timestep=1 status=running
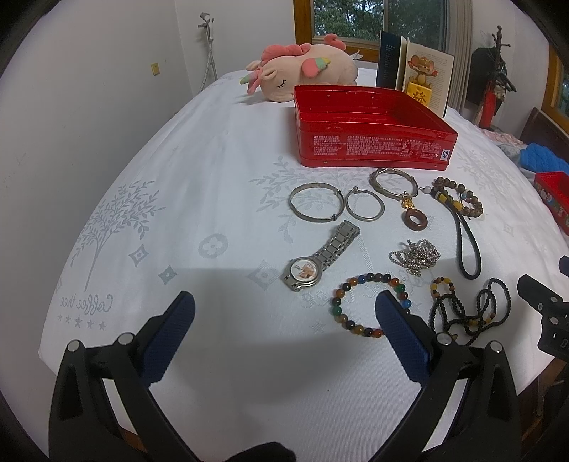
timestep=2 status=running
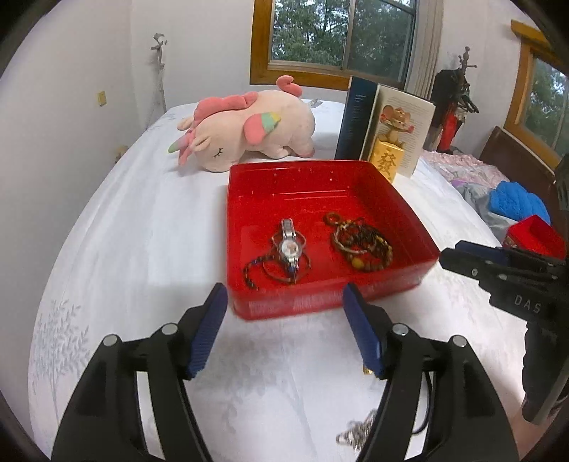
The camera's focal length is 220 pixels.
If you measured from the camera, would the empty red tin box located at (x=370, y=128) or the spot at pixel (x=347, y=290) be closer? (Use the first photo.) the spot at pixel (x=347, y=290)
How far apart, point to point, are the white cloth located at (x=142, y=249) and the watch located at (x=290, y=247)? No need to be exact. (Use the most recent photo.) Looks like 9 inches.
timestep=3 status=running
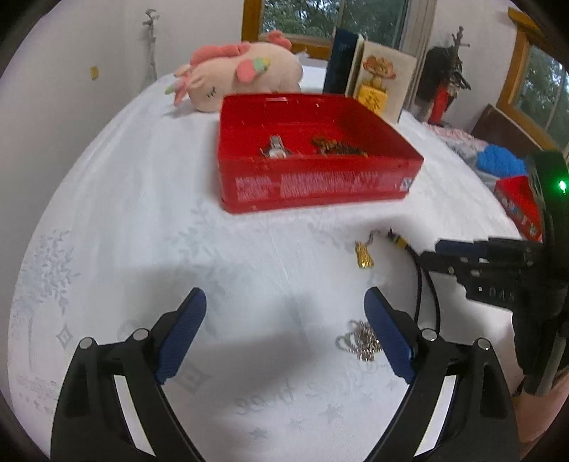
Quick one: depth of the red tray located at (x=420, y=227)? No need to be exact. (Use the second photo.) It's about 10 inches away.
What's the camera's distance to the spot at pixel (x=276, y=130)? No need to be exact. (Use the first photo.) Roughly 15 inches from the viewpoint.
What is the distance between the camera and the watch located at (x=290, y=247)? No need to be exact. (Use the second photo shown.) It's about 11 inches away.
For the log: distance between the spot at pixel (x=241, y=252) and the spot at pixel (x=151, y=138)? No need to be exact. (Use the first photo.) Straight line: 19 inches.
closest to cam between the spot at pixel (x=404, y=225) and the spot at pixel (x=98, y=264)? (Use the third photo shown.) The spot at pixel (x=98, y=264) is closest.
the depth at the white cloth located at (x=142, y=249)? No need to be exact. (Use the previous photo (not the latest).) The white cloth located at (x=142, y=249) sits about 11 inches away.
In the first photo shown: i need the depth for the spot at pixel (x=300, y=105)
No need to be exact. 17 inches or so.
